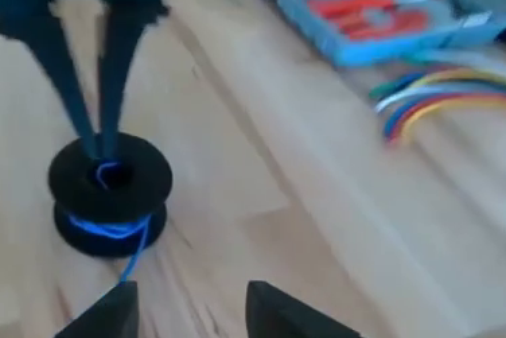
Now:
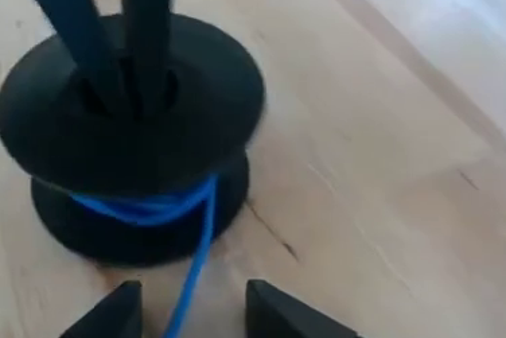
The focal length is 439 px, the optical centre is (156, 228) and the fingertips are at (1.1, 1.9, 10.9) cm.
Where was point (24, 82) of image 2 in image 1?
[62, 165]
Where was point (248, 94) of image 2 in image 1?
[165, 179]
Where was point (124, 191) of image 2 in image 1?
[108, 221]
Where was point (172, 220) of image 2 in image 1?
[129, 236]
